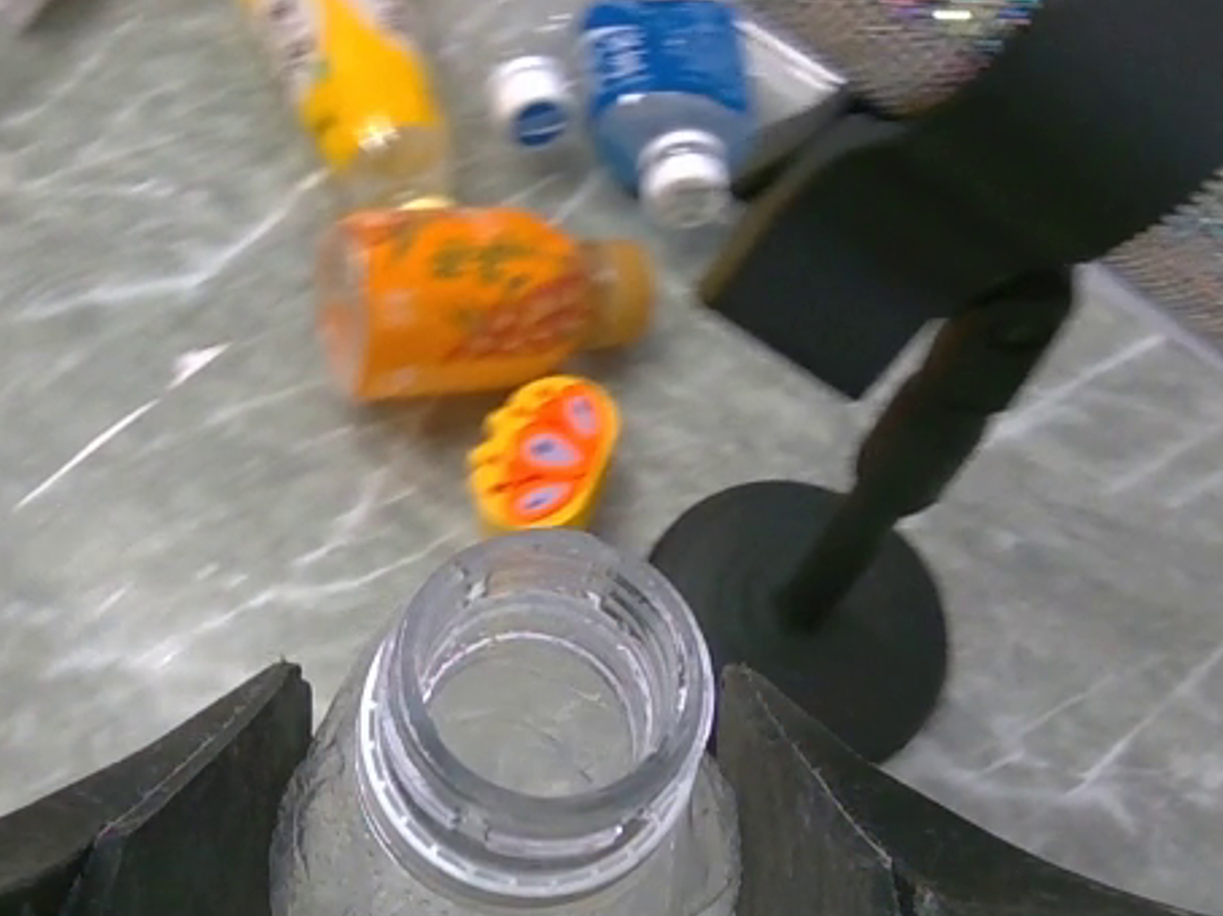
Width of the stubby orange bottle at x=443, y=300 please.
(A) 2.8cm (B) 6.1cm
B
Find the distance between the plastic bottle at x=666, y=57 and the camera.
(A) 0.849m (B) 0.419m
B
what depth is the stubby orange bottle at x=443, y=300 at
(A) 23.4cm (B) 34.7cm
B
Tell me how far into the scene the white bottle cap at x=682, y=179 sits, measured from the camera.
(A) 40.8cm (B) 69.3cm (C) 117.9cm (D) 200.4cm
A
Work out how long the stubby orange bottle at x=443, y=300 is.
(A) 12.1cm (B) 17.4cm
A
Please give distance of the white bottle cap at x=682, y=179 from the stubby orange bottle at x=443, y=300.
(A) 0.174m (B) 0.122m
B
